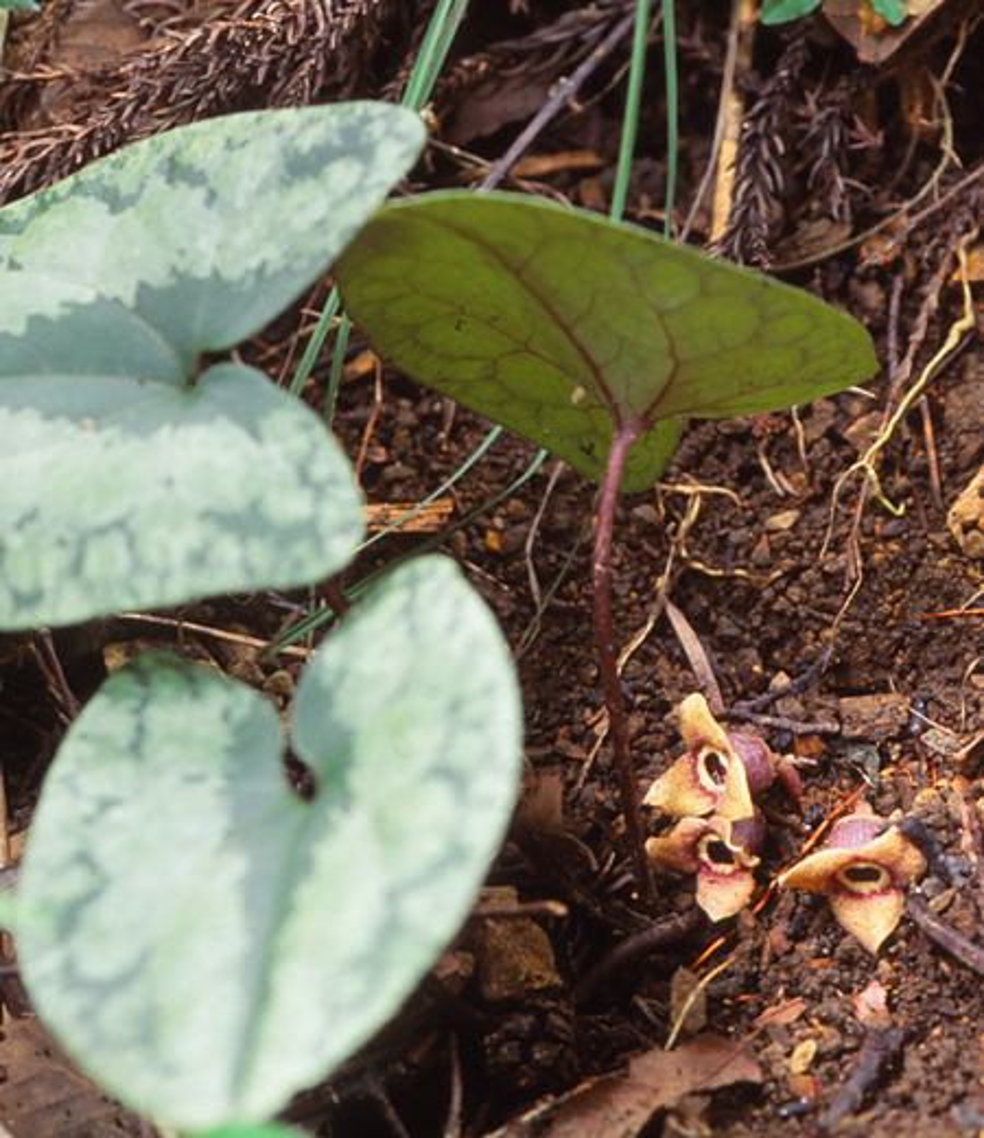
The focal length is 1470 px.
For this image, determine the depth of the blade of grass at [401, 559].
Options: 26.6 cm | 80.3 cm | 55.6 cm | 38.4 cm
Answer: 26.6 cm
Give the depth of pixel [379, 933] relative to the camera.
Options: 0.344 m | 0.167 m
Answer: 0.167 m
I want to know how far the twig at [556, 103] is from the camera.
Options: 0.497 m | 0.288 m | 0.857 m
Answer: 0.288 m
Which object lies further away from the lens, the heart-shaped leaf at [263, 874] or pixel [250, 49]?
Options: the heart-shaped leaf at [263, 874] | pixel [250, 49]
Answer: pixel [250, 49]
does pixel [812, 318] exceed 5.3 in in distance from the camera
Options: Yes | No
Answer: Yes
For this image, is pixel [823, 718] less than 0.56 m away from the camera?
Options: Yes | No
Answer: Yes
